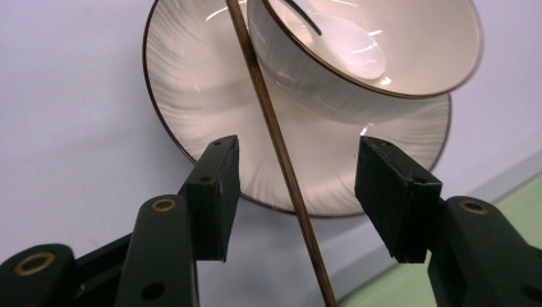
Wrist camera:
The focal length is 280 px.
Query: What's the camera depth reading for the surface at <409, 273>? Use a full sentence.
Result: The surface at <409, 273> is at a depth of 160 mm.
Query: What's the camera depth reading for the chopstick near <269, 120>? Use a full sentence.
Result: The camera's distance to the chopstick near <269, 120> comes out to 164 mm.
Query: What's the distance to the surface at <248, 117> from the camera position? Use a full sentence.
Result: The surface at <248, 117> sits 167 mm from the camera.
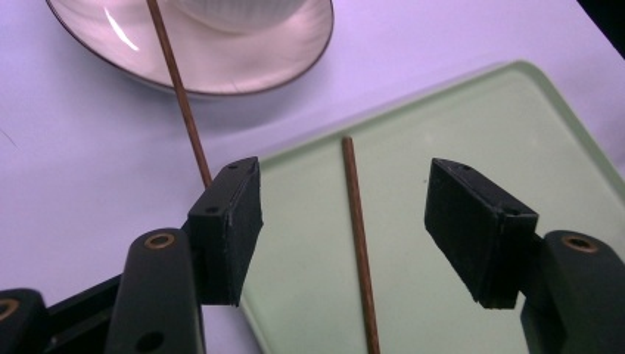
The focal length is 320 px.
Query: What's the camera depth reading for the tray chopstick near <357, 221>? Use a full sentence.
Result: The tray chopstick near <357, 221> is at a depth of 215 mm.
Query: What's the camera depth reading for the leaning chopstick near <177, 89>? Use a full sentence.
Result: The camera's distance to the leaning chopstick near <177, 89> comes out to 174 mm.
Query: What's the distance to the surface at <513, 39> from the camera position? Use a full sentence.
Result: The surface at <513, 39> sits 374 mm from the camera.
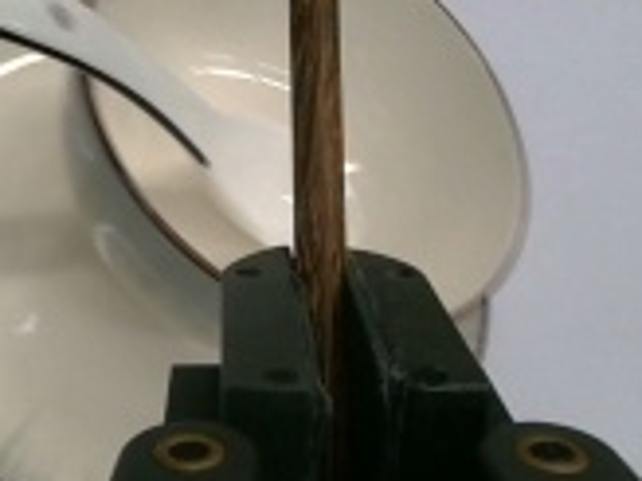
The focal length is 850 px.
Query: What's the camera depth reading for the white bowl near <381, 91>? Use a full sentence.
Result: The white bowl near <381, 91> is at a depth of 245 mm.
Query: What's the camera depth reading for the white spoon near <76, 33>? Use a full sentence.
Result: The camera's distance to the white spoon near <76, 33> comes out to 166 mm.
Query: What's the distance to the surface at <217, 131> from the camera position? Use a full sentence.
Result: The surface at <217, 131> sits 212 mm from the camera.
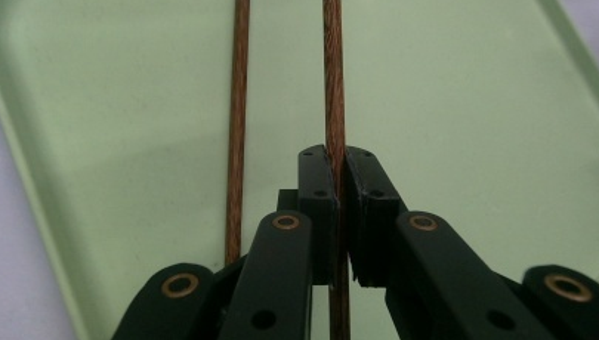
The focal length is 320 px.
Query: What's the camera depth reading for the tray near <469, 102>? Use a full sentence.
Result: The tray near <469, 102> is at a depth of 207 mm.
Query: What's the camera depth reading for the surface at <437, 210>? Use a full sentence.
Result: The camera's distance to the surface at <437, 210> comes out to 172 mm.
Query: What's the distance to the surface at <154, 226> from the camera position? Use a full sentence.
Result: The surface at <154, 226> sits 121 mm from the camera.
